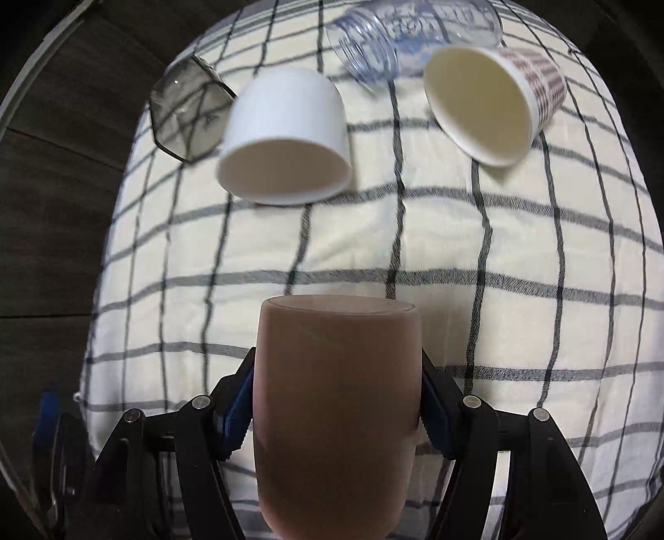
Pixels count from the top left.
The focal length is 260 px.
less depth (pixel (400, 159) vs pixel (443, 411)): pixel (443, 411)
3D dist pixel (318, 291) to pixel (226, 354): 7.8 cm
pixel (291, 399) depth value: 7.0 cm
